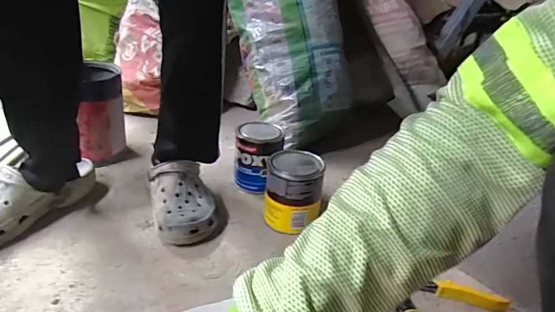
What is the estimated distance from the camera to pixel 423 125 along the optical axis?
0.303 metres

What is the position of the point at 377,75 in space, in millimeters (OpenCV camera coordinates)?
(328, -266, 1335)

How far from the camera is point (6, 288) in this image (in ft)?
1.867

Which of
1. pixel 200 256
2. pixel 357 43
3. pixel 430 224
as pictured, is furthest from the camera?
pixel 357 43

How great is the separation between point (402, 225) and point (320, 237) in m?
0.057

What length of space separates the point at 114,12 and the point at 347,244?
4.658 ft

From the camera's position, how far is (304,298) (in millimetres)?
262

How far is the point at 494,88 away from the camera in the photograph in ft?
0.905

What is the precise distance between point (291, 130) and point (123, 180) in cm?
40.2

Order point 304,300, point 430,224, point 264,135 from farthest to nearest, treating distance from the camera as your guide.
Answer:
point 264,135
point 430,224
point 304,300

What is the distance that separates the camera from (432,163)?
285 millimetres

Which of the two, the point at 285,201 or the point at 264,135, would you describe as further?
the point at 264,135

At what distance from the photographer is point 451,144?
0.286m

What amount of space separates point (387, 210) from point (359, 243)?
30 mm

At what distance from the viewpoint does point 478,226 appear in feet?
1.001

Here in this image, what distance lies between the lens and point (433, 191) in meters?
0.284

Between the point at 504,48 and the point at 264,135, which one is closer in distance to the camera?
the point at 504,48

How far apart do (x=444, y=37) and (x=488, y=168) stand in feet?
4.143

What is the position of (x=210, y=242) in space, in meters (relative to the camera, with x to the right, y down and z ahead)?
(-0.119, 0.153, 0.702)

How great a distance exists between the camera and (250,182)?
838mm

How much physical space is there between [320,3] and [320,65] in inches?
6.10

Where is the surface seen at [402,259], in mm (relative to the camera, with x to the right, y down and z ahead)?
(87, 72, 284)

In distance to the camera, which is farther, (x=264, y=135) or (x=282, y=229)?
(x=264, y=135)
